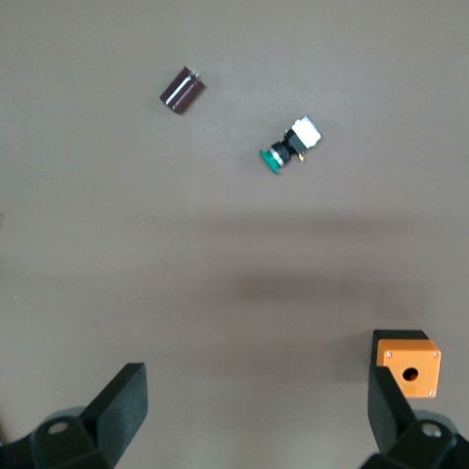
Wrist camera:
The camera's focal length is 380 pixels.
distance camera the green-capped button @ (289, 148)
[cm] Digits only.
48
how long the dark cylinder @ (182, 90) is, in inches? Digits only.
2
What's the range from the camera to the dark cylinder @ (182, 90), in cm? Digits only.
47
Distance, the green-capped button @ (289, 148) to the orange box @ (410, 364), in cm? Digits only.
33
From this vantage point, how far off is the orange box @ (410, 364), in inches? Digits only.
20
